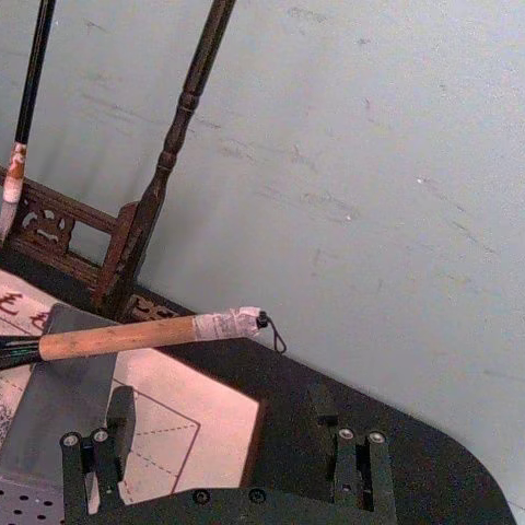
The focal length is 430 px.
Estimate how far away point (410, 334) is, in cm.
40.8
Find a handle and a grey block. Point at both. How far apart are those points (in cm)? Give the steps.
Handle: at (233, 323), depth ≈ 21.0 cm
Grey block: at (66, 396), depth ≈ 21.8 cm
Gap in the image plane ≈ 9.3 cm
Depth gap = 21.8 − 21.0 = 0.8 cm
Straight-line distance = √(gap in the image plane² + depth gap²) = √(9.3² + 0.8²) = 9.3 cm
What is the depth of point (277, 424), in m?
0.348
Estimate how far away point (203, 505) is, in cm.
10.0
